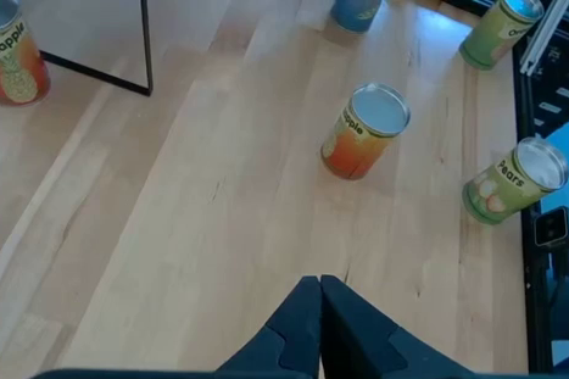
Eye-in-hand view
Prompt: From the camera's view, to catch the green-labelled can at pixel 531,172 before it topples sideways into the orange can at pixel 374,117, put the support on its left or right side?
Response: Left

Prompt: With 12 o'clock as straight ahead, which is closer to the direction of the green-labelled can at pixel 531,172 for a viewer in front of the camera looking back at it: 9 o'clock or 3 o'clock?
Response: 9 o'clock

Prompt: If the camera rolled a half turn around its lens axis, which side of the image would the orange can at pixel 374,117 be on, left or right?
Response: Left

